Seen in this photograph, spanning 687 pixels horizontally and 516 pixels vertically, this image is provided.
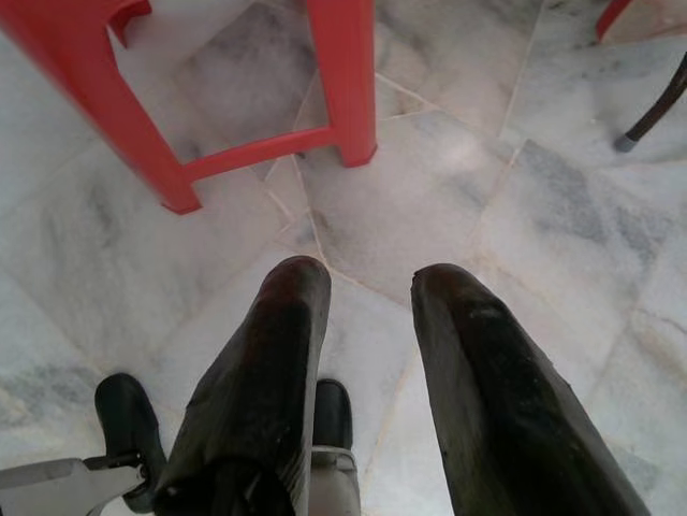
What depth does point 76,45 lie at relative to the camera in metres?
0.315

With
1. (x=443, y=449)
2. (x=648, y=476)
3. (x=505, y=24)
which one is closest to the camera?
(x=443, y=449)

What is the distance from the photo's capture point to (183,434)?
69 mm

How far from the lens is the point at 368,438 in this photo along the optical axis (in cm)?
63.1

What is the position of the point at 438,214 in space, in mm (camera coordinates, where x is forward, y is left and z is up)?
(676, -153, 60)

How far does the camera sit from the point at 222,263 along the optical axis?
26.10 inches

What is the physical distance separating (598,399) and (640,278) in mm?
199

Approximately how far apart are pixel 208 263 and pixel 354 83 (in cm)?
35.7

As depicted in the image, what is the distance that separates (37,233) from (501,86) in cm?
77.5

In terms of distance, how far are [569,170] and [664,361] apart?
327mm

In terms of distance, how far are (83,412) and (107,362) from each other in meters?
0.079

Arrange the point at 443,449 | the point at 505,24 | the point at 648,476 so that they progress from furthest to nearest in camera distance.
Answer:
the point at 505,24 → the point at 648,476 → the point at 443,449

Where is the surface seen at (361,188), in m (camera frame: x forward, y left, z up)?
(0.679, -0.032, 0.101)

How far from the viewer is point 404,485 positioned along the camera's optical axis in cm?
62.5

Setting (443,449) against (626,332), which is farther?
(626,332)

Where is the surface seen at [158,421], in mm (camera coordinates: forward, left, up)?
(638, 270, -250)

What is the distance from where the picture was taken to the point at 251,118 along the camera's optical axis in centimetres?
68.7

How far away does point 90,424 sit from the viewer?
63.7 cm

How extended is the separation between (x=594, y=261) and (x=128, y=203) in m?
0.734

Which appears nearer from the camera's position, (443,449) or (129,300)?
(443,449)

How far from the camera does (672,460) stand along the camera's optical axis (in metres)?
0.634

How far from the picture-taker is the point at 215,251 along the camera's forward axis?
0.665 meters
